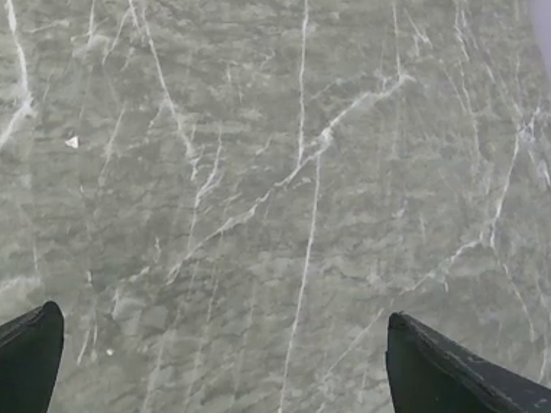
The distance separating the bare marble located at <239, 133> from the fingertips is 36.3cm.
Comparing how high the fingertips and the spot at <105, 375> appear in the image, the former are higher.
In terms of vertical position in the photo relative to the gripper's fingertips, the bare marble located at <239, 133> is further up.
